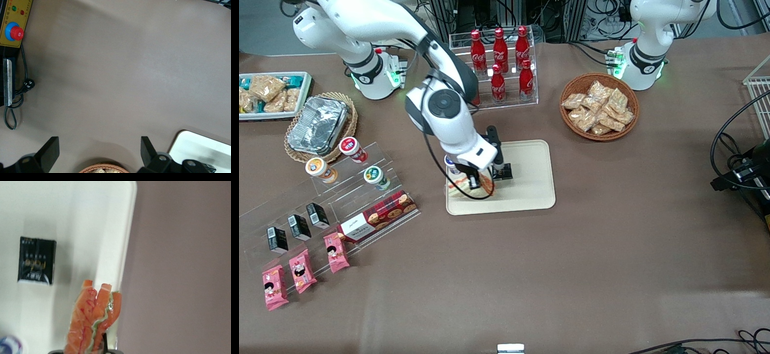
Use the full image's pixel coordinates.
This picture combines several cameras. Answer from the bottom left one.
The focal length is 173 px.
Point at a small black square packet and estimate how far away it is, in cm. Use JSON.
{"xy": [36, 265], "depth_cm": 27.0}
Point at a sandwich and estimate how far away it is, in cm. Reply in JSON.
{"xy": [92, 326], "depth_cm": 13.9}
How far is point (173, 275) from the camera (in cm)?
33.3
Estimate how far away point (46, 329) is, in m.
0.308
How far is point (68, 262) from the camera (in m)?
0.306
